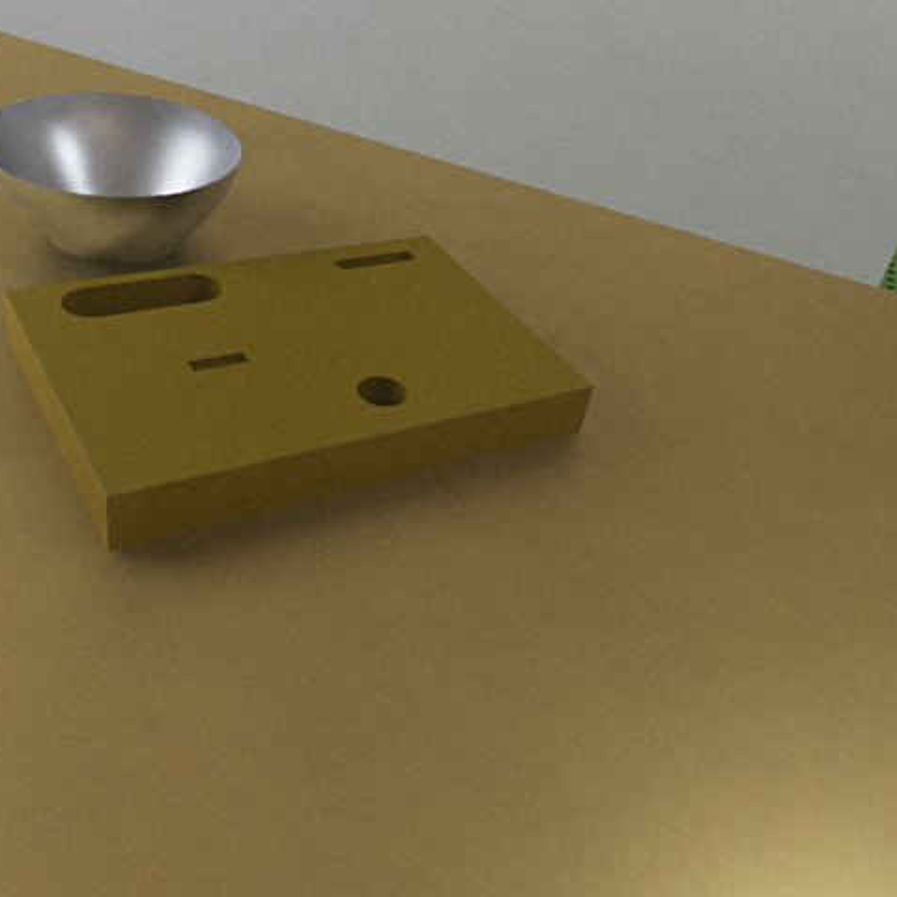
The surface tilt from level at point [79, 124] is 64°.
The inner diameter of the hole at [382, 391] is 2.0 centimetres.
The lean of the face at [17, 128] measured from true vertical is 23°.
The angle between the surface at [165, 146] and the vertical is 31°.
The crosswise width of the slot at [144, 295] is 2.4 centimetres.
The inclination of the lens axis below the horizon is 37°.
